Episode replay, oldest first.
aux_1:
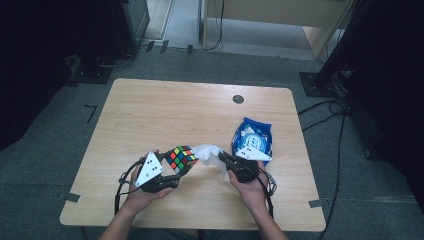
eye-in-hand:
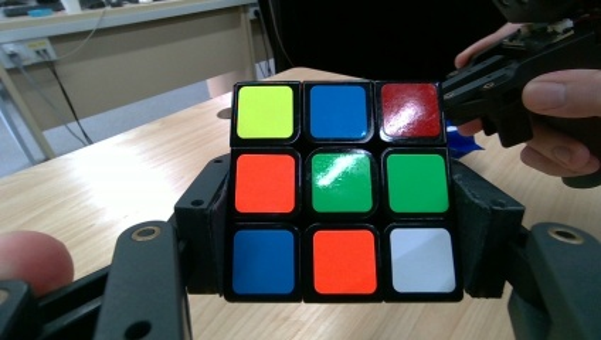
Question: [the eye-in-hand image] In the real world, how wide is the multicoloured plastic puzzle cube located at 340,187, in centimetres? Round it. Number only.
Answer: 6

